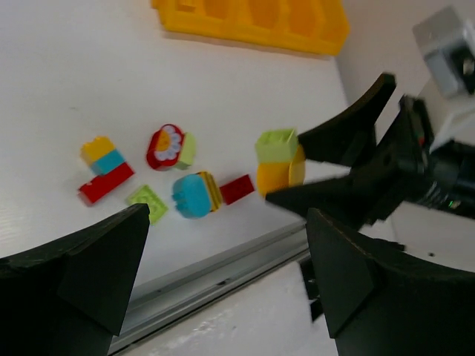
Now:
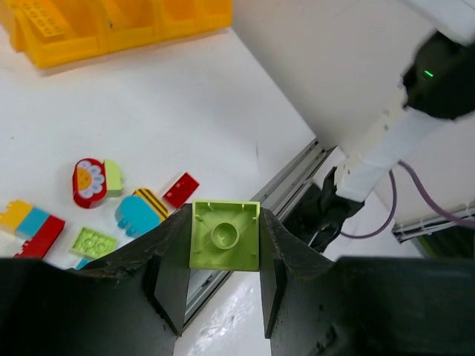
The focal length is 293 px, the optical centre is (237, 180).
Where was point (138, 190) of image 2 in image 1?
[203, 172]
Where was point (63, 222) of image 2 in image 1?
[132, 172]
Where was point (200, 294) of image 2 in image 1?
[212, 291]
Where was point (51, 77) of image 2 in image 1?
[170, 40]
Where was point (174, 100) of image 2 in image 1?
[261, 103]
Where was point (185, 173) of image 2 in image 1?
[247, 175]
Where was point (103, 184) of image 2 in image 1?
[177, 153]
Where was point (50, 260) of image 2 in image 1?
[105, 201]
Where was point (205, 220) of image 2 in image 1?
moved
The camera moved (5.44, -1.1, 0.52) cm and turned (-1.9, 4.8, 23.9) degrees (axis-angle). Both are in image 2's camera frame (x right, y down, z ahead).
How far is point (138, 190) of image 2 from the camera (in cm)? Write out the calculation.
In image 1: (203, 172)
Lens distortion: small
Without the rotation = (203, 172) rotated by (1.9, -4.8, -23.9) degrees = (176, 182)
Shift in x = 176 - 138 = 38 px
Pixels from centre = 176 - 237 = -61 px
Depth = (focal length * move right - pixels from centre * move ahead) / shift = (293 * 5.44 - (-61) * 0.52) / 38 = (1593.92 - (-31.72)) / 38 = 1625.64 / 38 = 42.8 cm
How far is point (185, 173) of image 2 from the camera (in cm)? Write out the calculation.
In image 1: (247, 175)
Lens distortion: small
Without the rotation = (247, 175) rotated by (1.9, -4.8, -23.9) degrees = (218, 167)
Shift in x = 218 - 185 = 33 px
Pixels from centre = 218 - 237 = -19 px
Depth = (focal length * move right - pixels from centre * move ahead) / shift = (293 * 5.44 - (-19) * 0.52) / 33 = (1593.92 - (-9.88)) / 33 = 1603.8 / 33 = 48.6 cm
